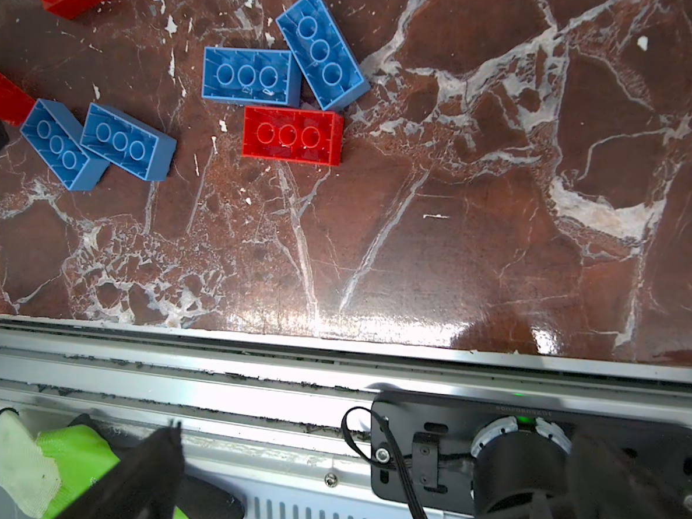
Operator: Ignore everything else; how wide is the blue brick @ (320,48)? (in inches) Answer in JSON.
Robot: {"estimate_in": 1.3}
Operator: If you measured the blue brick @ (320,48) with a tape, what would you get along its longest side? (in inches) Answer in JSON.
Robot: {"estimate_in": 2.7}
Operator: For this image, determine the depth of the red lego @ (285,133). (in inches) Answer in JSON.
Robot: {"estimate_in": 10.3}
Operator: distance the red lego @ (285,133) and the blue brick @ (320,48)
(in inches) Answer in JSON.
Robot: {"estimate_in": 2.2}
